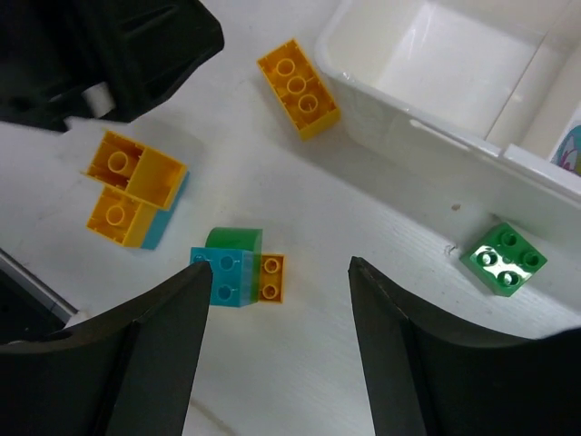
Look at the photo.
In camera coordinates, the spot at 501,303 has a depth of 22.2 centimetres.
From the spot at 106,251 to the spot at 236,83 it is 16.2 centimetres.
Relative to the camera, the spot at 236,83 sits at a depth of 27.5 centimetres.
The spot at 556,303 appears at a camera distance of 21.7 centimetres.
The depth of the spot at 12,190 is 29.4 centimetres.
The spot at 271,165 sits 26.0 centimetres from the camera.
